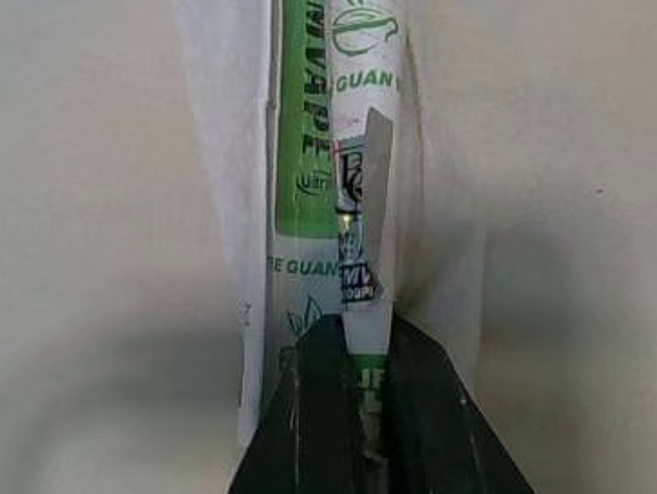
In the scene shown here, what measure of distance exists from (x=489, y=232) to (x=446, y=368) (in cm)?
3.1

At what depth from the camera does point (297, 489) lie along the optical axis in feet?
0.231

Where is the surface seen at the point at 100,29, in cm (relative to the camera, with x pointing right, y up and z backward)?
(-4.1, 3.9, -12.9)

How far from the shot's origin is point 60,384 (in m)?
0.107

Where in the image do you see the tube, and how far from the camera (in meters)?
(335,73), 0.099 meters

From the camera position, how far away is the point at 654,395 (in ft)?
0.329

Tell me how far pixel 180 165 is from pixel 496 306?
0.177 ft

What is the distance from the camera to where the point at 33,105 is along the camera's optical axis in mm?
125

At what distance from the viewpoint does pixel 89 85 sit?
0.411 ft

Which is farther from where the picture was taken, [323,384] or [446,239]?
[446,239]

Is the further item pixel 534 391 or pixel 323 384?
pixel 534 391

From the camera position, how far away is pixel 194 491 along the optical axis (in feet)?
0.332

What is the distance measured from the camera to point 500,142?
11.2 centimetres

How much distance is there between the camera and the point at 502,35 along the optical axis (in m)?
0.116

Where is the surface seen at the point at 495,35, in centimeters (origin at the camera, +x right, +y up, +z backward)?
(2.6, 3.3, -11.6)

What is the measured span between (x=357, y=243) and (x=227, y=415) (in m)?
0.033

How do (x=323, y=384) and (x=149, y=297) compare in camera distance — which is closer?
(x=323, y=384)

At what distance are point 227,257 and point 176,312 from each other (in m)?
0.011
